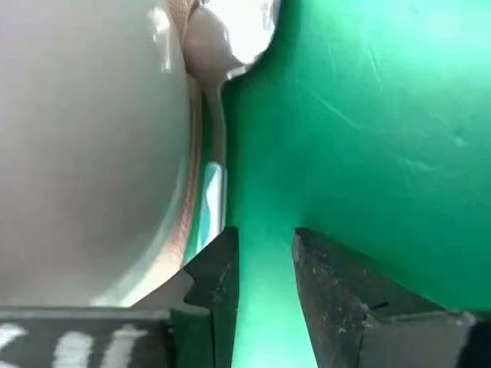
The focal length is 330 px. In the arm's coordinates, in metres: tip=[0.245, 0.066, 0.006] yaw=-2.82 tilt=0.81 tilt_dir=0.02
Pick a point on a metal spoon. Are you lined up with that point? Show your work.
Metal spoon: pixel (217, 61)
Going straight down, the gripper lands at: (284, 236)
Gap right in the picture ≈ -0.016 m
Gap up in the picture ≈ 0.058 m
Picture right, in the arm's axes = (cos(yaw), sin(yaw)) = (cos(-2.82), sin(-2.82)) = (-0.949, -0.316)
Picture up, in the arm's axes = (-sin(yaw), cos(yaw)) = (0.316, -0.949)
Move = gap right × picture right + gap up × picture up = -0.016 × (-0.949, -0.316) + 0.058 × (0.316, -0.949) = (0.034, -0.050) m
New position = tip + move = (0.245, 0.066) + (0.034, -0.050) = (0.279, 0.016) m
Distance to move = √(0.034² + (-0.050)²) = 0.060 m
Lined up (within 0.02 m)? 0.060 ≥ 0.02, so no
